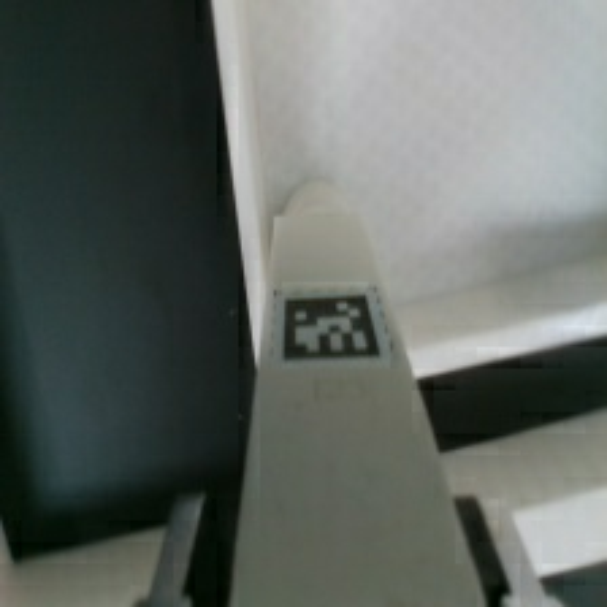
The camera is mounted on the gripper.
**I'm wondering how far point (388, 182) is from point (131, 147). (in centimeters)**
They're about 10.2 cm apart.

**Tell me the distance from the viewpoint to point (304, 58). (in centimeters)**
I'd estimate 16.1 cm.

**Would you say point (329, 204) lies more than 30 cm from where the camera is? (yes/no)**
No.

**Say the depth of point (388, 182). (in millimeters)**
I'd estimate 170 mm.

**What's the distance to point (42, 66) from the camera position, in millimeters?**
Point (42, 66) sits about 163 mm away.

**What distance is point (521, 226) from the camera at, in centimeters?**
The camera is 17.4 cm from point (521, 226).

